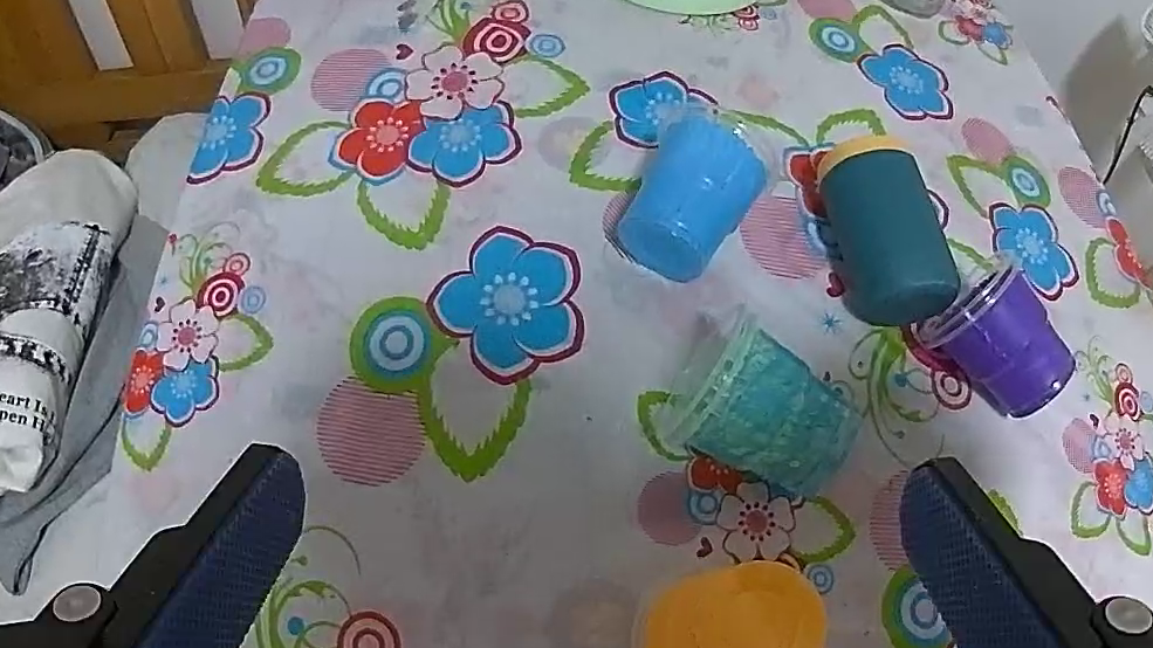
Prompt: With y pointing up, when moving the mouse from the glittery turquoise cup at 767,407 to the dark teal cup at 890,238, is the vertical offset positive or negative?
Response: Positive

Prompt: Seen from the camera, does reaching the orange cup at 732,635 from its right put the hand between the purple cup at 1001,343 and the orange cup at 732,635?
Response: Yes

Prompt: To hold on to the dark teal cup at 890,238 for as long as possible while panning, which way should the camera go, left or right?
Response: Right

Prompt: If air were blown at the glittery turquoise cup at 767,407 from the outside inward toward the photo's middle, which way would the glittery turquoise cup at 767,407 be pushed, left or right?
Response: Left

Prompt: Using a heat-style depth colormap where near is light and far is dark, would the orange cup at 732,635 or the blue cup at 691,197 be the lighter patch? Answer the blue cup at 691,197 or the orange cup at 732,635.
Response: The orange cup

Prompt: Suppose two copies of the purple cup at 1001,343 slid sideways at the same speed in opposite directions. Which way, left or right, is the one that exits the photo first going?
Response: Right

